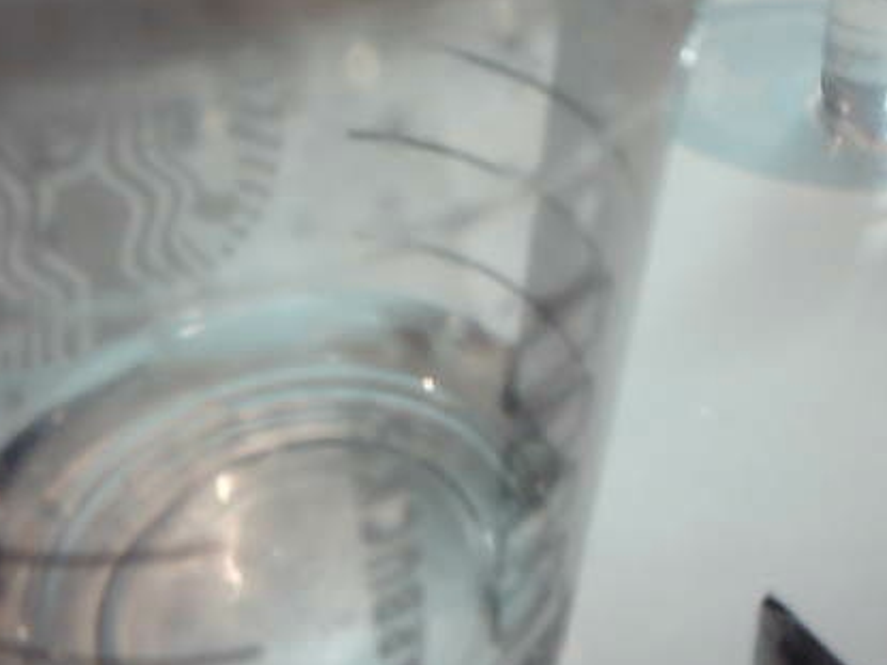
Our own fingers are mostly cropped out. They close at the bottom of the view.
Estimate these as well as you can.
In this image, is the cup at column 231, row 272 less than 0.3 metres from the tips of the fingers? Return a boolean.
true
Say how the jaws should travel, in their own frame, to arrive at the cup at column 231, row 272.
left 0.040 metres / down 0.023 metres / forward 0.110 metres
